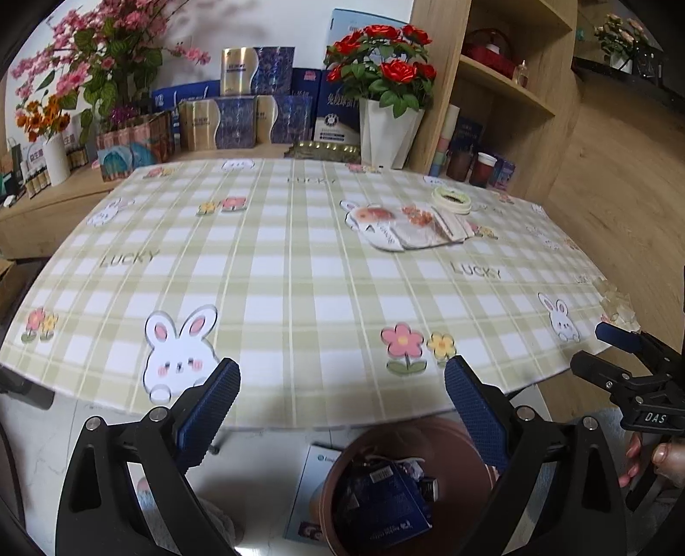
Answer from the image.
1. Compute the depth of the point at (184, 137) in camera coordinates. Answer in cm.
64.3 cm
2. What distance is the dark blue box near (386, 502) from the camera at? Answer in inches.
12.2 in
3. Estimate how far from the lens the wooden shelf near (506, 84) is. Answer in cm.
48.1 cm
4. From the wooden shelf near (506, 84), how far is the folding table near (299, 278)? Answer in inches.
30.2 in
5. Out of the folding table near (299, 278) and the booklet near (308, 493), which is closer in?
The folding table
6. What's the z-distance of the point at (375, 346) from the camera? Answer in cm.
22.8 cm
